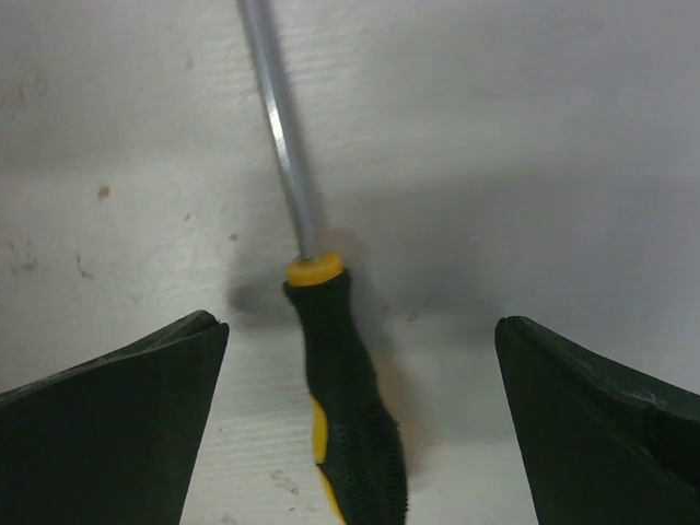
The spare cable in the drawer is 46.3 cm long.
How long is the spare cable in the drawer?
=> 46.3 cm
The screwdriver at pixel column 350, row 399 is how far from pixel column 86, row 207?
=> about 10.1 cm
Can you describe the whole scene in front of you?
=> A screwdriver with a metal shaft and a black and yellow handle rests on a pale surface with some brownish spots and scuffs. My two dark gripper fingers come in from the left and right edges, on either side of the handle. The lighting is dim, with soft shadows on the surface.
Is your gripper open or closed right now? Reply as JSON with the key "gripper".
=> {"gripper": "open"}
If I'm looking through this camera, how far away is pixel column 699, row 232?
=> about 13.6 cm
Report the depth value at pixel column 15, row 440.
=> about 6.2 cm
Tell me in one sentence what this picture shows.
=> A screwdriver with a black and yellow handle lies on a pale, marked surface between two dark gripper fingers.
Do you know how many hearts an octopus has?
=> Three hearts
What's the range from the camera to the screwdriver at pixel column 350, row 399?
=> about 14.4 cm
